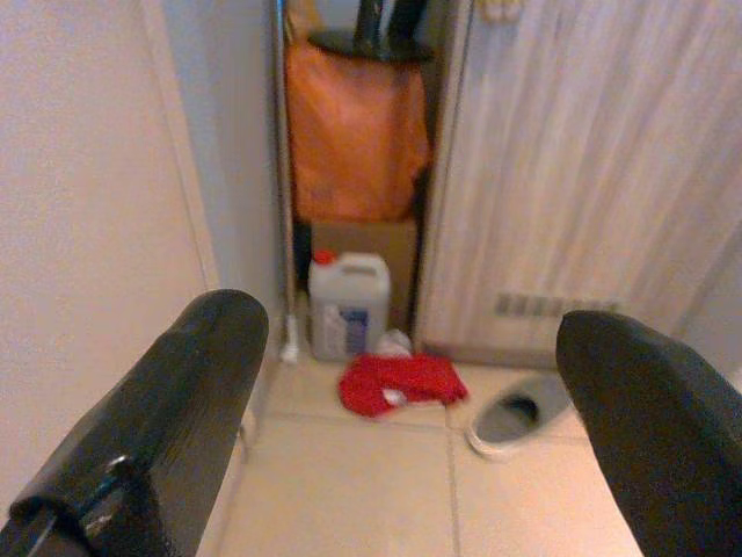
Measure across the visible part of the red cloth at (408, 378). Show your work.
Actual size: about 25.9 cm
Opposite edges: (338, 392), (456, 370)
Size in pixels = sqrt((456 - 338)^2 + (392 - 370)^2) = 120 px
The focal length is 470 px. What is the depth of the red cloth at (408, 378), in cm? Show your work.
Distance from the camera = focal length * actual size / size in pixels = 470 * 25.9 / 120 = 101.4 cm
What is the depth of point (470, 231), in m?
0.842
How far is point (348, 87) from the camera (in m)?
0.813
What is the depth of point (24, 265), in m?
0.323
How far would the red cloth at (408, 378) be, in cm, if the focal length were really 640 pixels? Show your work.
Distance from the camera = focal length * actual size / size in pixels = 640 * 25.9 / 120 = 138.1 cm
